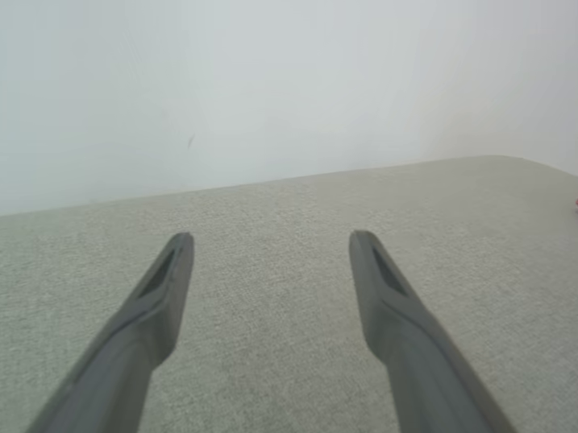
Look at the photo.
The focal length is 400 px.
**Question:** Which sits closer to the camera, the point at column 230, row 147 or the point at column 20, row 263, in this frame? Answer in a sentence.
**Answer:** Between the point at column 230, row 147 and the point at column 20, row 263, the lens is nearest to the point at column 20, row 263.

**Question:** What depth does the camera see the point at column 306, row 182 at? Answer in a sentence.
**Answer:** The depth of the point at column 306, row 182 is 389 mm.

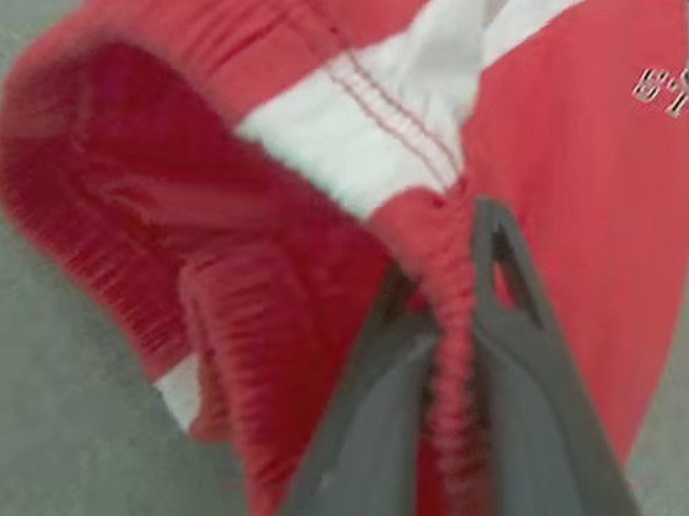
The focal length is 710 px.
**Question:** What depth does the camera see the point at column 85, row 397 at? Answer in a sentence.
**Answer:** The depth of the point at column 85, row 397 is 158 mm.

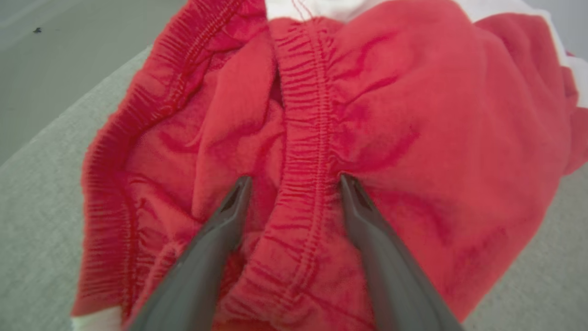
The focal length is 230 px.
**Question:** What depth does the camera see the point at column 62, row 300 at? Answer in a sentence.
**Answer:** The depth of the point at column 62, row 300 is 84 mm.

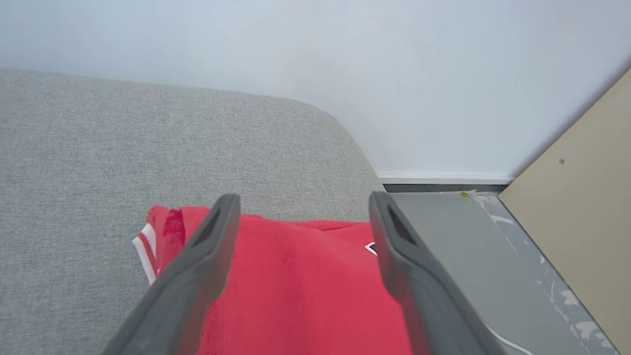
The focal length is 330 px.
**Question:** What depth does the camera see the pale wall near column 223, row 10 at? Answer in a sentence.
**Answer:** The depth of the pale wall near column 223, row 10 is 439 mm.

